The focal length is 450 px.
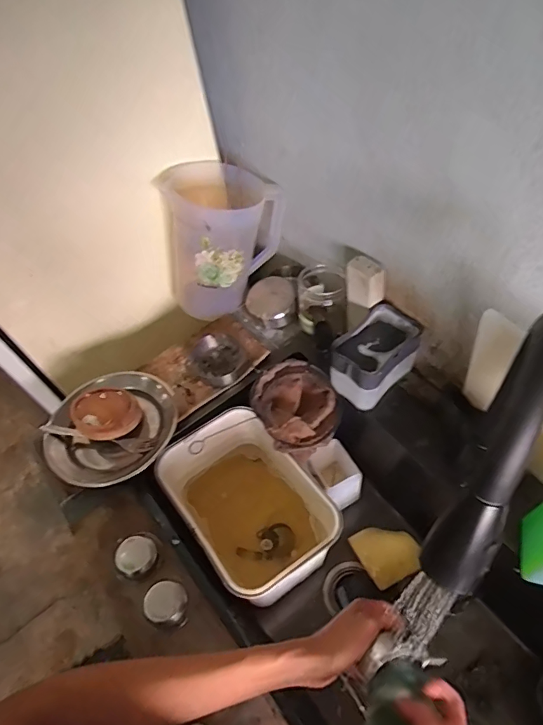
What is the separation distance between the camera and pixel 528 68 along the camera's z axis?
0.394m

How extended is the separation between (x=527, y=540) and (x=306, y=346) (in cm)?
47.1

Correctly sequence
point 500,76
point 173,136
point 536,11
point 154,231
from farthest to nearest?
point 154,231 → point 173,136 → point 500,76 → point 536,11

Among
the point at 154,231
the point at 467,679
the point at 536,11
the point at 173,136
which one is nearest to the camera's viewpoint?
the point at 536,11

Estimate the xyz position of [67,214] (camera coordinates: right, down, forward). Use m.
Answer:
(-0.324, -0.234, 0.752)

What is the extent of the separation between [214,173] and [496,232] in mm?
544

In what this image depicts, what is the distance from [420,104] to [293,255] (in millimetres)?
435

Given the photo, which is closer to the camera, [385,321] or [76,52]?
[76,52]

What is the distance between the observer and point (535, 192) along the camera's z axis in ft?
1.456

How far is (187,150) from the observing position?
814mm

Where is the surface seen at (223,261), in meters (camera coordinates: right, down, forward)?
(-0.083, -0.176, 0.811)

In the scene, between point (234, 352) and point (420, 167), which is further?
point (234, 352)

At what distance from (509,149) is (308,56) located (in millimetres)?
328

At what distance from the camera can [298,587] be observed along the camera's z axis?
806mm

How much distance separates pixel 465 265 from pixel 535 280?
9.2cm

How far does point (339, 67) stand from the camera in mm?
589

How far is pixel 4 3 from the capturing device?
0.407m

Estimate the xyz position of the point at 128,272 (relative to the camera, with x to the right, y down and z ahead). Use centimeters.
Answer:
(-28.2, -17.5, 92.1)

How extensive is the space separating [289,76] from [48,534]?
5.871ft

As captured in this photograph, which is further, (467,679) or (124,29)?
(467,679)

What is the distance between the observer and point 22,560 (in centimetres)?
169.0

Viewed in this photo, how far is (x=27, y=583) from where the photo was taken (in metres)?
1.634

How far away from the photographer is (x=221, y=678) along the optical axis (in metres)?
0.437
